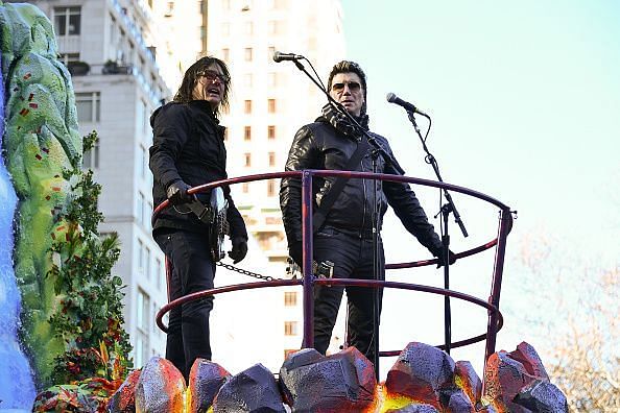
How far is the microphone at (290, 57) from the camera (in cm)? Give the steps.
Edge pixels: (272, 57), (304, 57)
Actual size across the view ≈ 15.7 cm
Size in the image = 304 - 272 = 32 px
Focal length ≈ 2540 px
Depth = focal length * actual size / size in the image = 2540 * 15.7 / 32 = 1246.2 cm
